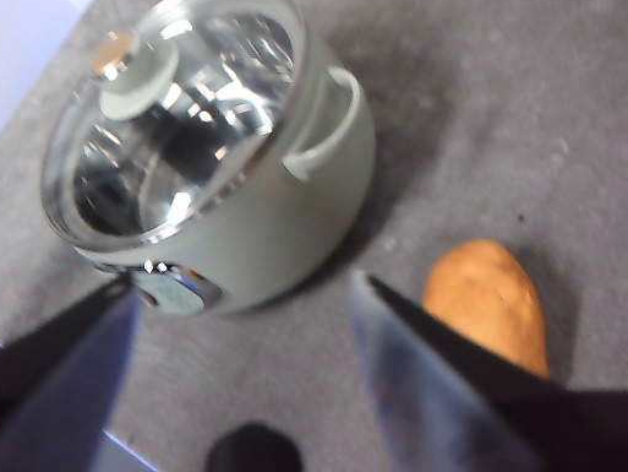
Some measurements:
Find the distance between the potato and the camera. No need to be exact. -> Roughly 29 centimetres
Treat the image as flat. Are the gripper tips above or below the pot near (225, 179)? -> Below
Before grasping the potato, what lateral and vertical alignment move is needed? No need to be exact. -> Right 13 centimetres, then down 10 centimetres
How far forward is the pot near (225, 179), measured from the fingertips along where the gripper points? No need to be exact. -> Roughly 19 centimetres
